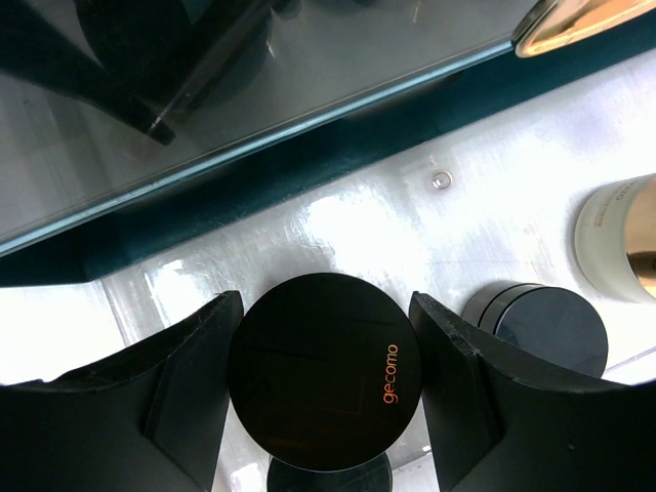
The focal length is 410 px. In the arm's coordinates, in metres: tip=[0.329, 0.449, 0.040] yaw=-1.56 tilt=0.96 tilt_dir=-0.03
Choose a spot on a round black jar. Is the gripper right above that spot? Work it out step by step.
Round black jar: pixel (326, 374)
Spot straight below the gripper: (324, 300)
Error right in the image ≈ -0.001 m
Error up in the image ≈ -0.017 m
Image right, in the arm's axes = (cos(yaw), sin(yaw)) = (cos(-1.56), sin(-1.56)) = (0.011, -1.000)
Image up, in the arm's axes = (-sin(yaw), cos(yaw)) = (1.000, 0.011)
Move = error right × image right + error up × image up = -0.001 × (0.011, -1.000) + (-0.017) × (1.000, 0.011) = (-0.017, 0.001) m
New position = tip + move = (0.329, 0.449) + (-0.017, 0.001) = (0.312, 0.450) m
Distance to move = √((-0.017)² + 0.001²) = 0.017 m
Lined up (within 0.02 m)? 0.017 < 0.02, so yes
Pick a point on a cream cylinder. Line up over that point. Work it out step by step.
Cream cylinder: pixel (610, 251)
Spot straight below the gripper: (324, 300)
Error right in the image ≈ 0.115 m
Error up in the image ≈ 0.019 m
Image right, in the arm's axes = (cos(yaw), sin(yaw)) = (cos(-1.56), sin(-1.56)) = (0.011, -1.000)
Image up, in the arm's axes = (-sin(yaw), cos(yaw)) = (1.000, 0.011)
Move = error right × image right + error up × image up = 0.115 × (0.011, -1.000) + 0.019 × (1.000, 0.011) = (0.020, -0.115) m
New position = tip + move = (0.329, 0.449) + (0.020, -0.115) = (0.349, 0.334) m
Distance to move = √(0.020² + (-0.115)²) = 0.117 m
Already lined up (within 0.02 m)? 0.117 ≥ 0.02, so no
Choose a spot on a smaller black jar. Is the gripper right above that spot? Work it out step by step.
Smaller black jar: pixel (538, 328)
Spot straight below the gripper: (324, 300)
Error right in the image ≈ 0.079 m
Error up in the image ≈ -0.011 m
Image right, in the arm's axes = (cos(yaw), sin(yaw)) = (cos(-1.56), sin(-1.56)) = (0.011, -1.000)
Image up, in the arm's axes = (-sin(yaw), cos(yaw)) = (1.000, 0.011)
Move = error right × image right + error up × image up = 0.079 × (0.011, -1.000) + (-0.011) × (1.000, 0.011) = (-0.010, -0.079) m
New position = tip + move = (0.329, 0.449) + (-0.010, -0.079) = (0.319, 0.370) m
Distance to move = √((-0.010)² + (-0.079)²) = 0.080 m
Lined up (within 0.02 m)? 0.080 ≥ 0.02, so no
